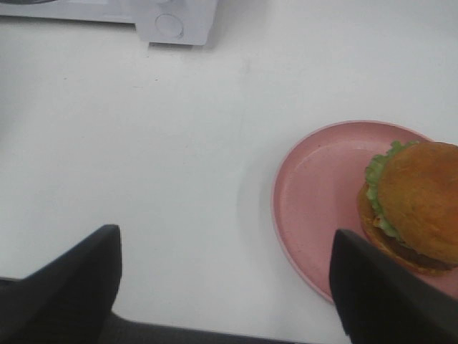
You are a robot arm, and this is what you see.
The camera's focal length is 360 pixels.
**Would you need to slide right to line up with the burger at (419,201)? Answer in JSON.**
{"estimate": true}

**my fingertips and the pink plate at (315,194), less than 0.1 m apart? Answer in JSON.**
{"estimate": false}

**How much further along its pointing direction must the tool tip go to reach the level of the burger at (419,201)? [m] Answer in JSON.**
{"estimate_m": 0.160}

